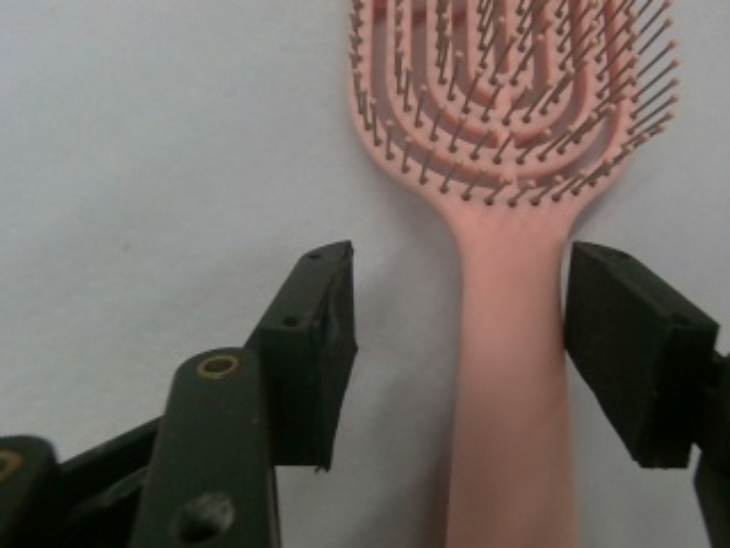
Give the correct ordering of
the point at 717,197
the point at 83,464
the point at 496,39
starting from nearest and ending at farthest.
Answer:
the point at 83,464 < the point at 496,39 < the point at 717,197

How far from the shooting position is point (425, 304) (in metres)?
0.123

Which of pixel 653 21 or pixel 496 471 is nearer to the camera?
pixel 496 471

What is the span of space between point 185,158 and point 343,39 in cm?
5.1

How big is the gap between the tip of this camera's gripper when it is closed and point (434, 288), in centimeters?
1.4

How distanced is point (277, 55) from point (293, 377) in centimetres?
9.5

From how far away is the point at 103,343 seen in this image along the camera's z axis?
0.420 ft

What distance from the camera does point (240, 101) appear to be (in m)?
0.132

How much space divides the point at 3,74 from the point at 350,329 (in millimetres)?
117

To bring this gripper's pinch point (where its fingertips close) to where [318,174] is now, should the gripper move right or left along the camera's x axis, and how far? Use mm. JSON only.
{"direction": "left", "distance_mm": 32}

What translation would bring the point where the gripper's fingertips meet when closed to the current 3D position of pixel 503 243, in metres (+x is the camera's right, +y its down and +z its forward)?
(0.005, -0.008, -0.020)

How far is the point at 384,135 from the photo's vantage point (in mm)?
116

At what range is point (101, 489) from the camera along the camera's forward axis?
65 millimetres

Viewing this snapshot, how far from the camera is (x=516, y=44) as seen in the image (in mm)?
98

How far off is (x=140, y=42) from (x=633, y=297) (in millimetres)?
134

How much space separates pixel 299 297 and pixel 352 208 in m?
0.053

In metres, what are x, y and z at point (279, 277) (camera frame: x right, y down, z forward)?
(-0.021, 0.001, 0.126)

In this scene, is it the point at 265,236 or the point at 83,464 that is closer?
the point at 83,464

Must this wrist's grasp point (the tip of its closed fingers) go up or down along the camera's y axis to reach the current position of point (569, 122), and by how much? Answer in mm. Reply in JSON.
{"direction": "up", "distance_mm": 32}

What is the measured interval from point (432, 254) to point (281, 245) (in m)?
0.038

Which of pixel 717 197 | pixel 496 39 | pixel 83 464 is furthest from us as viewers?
pixel 717 197

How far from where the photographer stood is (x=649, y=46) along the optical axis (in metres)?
0.124

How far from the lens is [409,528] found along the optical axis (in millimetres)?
118

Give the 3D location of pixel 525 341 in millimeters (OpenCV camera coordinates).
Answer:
(29, 12, 86)

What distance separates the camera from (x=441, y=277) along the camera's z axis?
0.406ft

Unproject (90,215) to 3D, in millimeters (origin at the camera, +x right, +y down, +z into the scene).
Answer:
(-69, -15, 131)
